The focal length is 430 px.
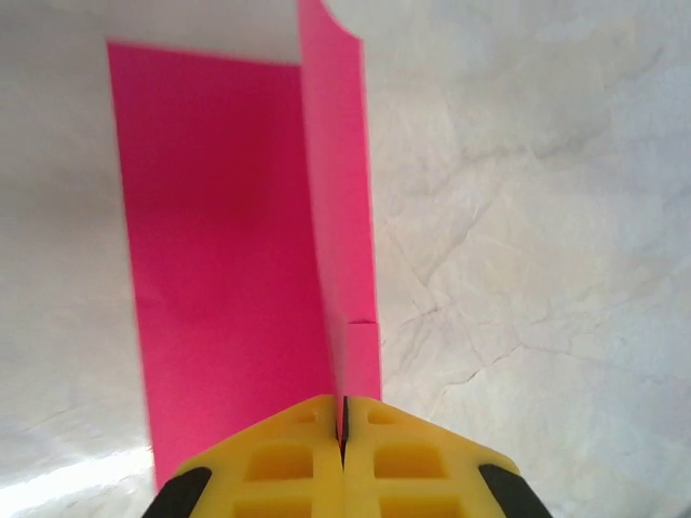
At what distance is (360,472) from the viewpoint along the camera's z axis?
0.062m

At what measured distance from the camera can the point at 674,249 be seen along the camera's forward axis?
0.378 metres

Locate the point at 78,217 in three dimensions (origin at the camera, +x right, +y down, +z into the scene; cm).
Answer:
(-8.3, -1.4, 13.4)

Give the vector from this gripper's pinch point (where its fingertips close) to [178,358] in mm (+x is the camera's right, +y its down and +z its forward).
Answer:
(-60, 1, 62)

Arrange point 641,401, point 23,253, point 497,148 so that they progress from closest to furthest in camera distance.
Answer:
point 23,253
point 497,148
point 641,401

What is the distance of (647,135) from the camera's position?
0.329m

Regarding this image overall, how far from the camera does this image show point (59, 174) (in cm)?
13.0

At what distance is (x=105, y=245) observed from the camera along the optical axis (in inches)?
5.47

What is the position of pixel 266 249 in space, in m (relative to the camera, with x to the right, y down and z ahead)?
(-0.029, -0.004, 0.167)

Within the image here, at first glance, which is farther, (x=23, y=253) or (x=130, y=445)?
(x=130, y=445)

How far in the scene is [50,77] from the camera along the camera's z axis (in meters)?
0.126

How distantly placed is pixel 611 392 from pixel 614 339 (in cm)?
4.5

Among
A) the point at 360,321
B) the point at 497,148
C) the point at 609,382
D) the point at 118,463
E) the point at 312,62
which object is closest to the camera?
the point at 118,463

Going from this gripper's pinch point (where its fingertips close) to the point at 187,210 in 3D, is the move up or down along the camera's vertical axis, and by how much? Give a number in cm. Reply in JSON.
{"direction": "up", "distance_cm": 5.3}

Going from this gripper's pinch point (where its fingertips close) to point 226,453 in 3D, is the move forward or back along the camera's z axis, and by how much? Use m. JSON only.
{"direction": "back", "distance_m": 0.026}

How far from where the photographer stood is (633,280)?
1.125 ft

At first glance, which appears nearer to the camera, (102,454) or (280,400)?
(102,454)

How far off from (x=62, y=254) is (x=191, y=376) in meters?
0.061

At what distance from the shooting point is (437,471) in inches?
2.66

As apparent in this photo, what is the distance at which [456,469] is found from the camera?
62 mm

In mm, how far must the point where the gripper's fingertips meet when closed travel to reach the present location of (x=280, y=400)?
92

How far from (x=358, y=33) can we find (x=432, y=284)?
124 millimetres

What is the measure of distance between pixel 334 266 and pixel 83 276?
9.5 centimetres

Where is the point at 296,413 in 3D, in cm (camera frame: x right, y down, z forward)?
(-0.8, 2.9, 8.0)

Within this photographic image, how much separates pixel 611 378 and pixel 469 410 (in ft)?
0.565

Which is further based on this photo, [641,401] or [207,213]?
[641,401]

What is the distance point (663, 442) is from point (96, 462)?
0.500 metres
